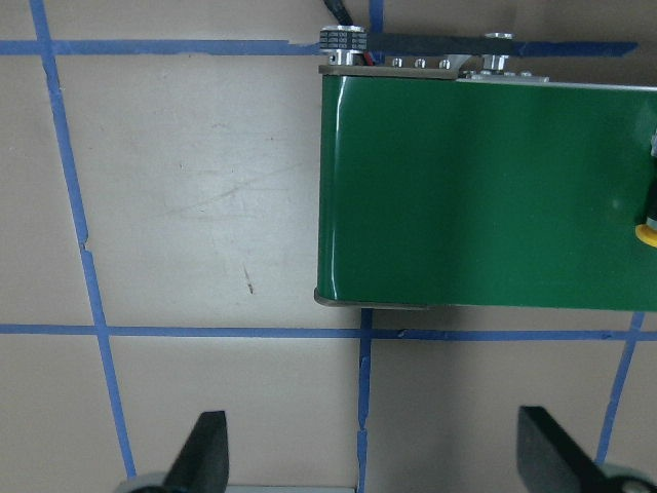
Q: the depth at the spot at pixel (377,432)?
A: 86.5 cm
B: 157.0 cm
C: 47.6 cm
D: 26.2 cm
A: C
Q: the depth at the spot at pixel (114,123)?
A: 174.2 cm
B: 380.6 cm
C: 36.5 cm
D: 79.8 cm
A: C
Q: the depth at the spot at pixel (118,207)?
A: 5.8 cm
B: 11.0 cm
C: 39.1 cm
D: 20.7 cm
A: C
